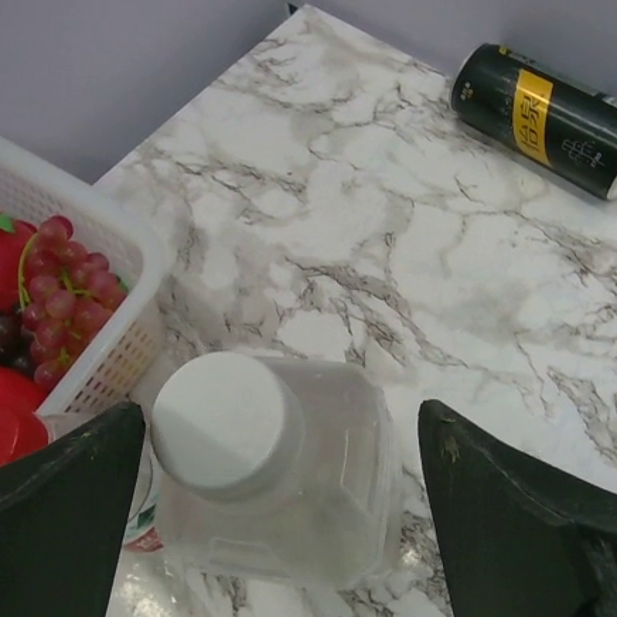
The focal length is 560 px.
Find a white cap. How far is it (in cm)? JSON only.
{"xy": [227, 418], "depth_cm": 14.5}
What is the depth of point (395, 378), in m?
0.378
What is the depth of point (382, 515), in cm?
19.4
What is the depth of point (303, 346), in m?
0.401
